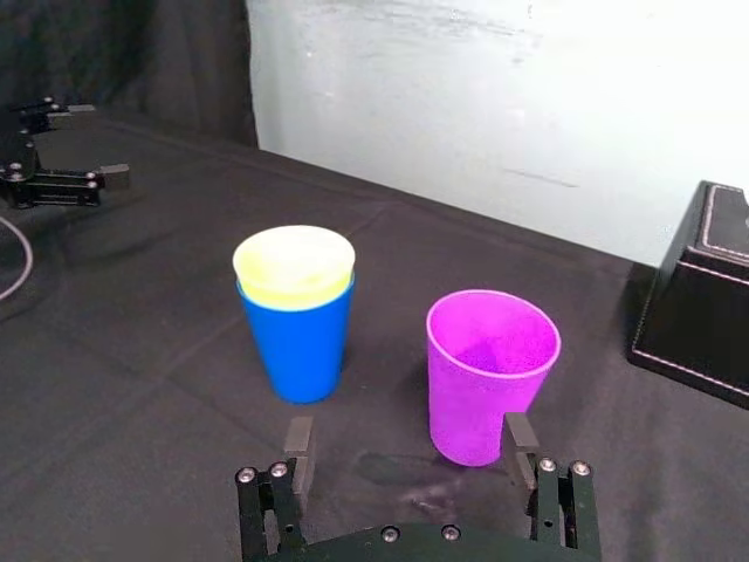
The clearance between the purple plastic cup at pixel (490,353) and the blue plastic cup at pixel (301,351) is 0.04 m.
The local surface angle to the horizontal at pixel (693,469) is 0 degrees.
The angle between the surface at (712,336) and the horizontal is 89 degrees.
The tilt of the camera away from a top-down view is 54 degrees.
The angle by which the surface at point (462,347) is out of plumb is 5 degrees.
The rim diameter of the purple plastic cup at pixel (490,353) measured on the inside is 0.06 m.
